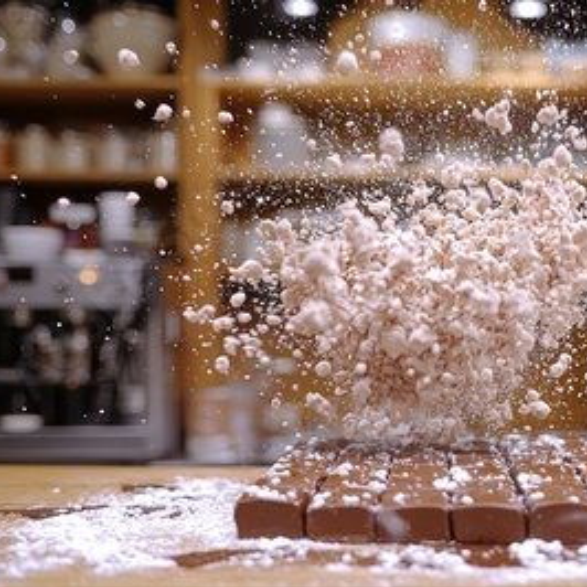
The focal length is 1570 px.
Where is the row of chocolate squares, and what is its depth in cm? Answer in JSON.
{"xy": [460, 515], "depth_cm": 63.3}
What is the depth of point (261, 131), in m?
0.788
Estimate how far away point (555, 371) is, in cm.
76.7
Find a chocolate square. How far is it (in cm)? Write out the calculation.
Pixel: (413, 517)
Edge pixels: (376, 519), (449, 515)
Size in the image = √((449 - 376)² + (519 - 515)²) = 73 px
Real size ≈ 2.9 cm
Depth = focal length · real size / size in the image = 1570 · 2.9 / 73 = 62.4 cm
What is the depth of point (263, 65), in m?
0.772
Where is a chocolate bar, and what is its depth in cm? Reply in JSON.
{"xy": [460, 493], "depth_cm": 65.1}
